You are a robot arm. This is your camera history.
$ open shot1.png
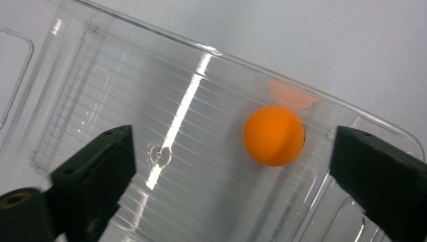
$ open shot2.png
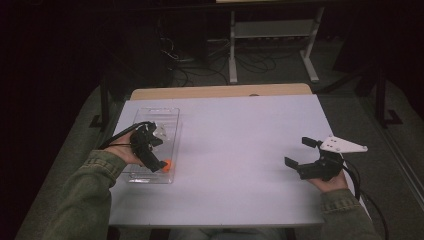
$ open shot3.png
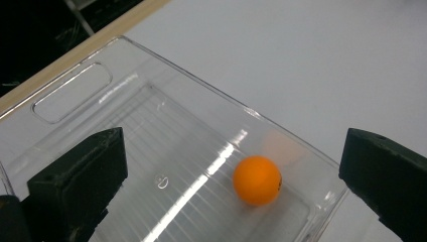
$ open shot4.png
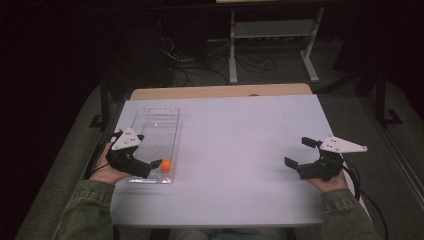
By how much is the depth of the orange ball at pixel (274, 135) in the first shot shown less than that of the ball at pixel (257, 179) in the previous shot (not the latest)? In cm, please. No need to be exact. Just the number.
4
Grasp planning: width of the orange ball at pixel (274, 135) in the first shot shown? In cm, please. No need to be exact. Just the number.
4
